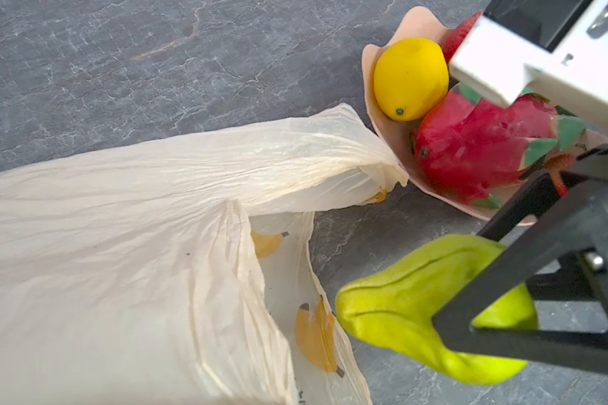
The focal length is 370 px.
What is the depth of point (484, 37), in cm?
14.9
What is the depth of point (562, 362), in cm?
14.4
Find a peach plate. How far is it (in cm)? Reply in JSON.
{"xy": [420, 24], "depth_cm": 40.7}
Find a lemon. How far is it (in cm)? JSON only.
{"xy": [413, 67], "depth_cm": 34.1}
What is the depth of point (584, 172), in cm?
15.0
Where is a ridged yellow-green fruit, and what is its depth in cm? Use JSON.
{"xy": [387, 305], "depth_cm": 19.0}
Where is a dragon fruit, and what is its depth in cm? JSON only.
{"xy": [479, 144], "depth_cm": 31.1}
